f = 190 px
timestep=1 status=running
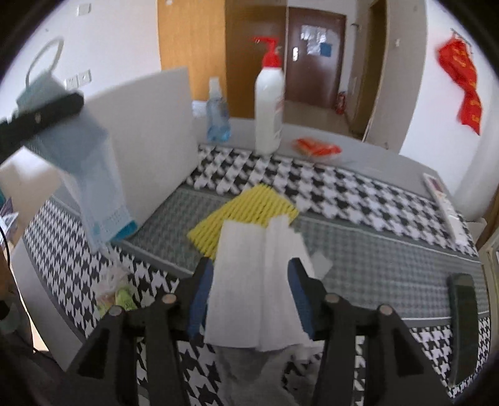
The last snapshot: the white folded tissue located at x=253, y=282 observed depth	15.6 centimetres
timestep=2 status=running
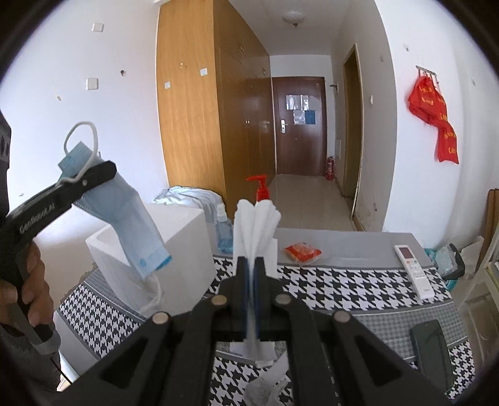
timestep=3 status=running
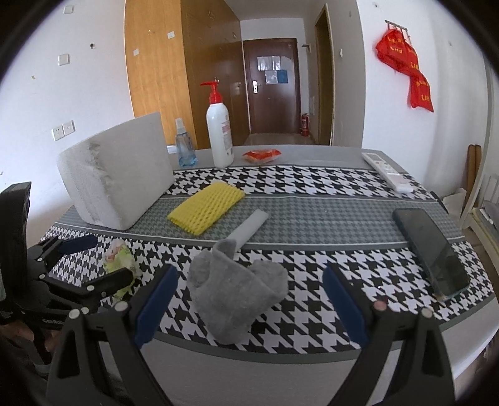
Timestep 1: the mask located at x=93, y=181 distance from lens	10.0 centimetres
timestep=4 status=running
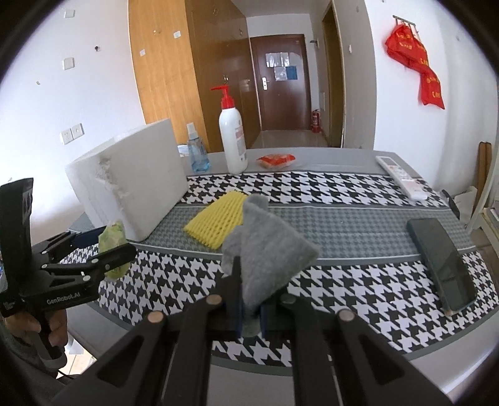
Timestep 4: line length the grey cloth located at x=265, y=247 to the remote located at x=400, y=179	37.8 centimetres
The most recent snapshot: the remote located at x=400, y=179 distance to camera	29.6 centimetres
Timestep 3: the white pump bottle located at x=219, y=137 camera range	38.3 centimetres
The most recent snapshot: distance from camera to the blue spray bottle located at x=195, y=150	43.8 centimetres
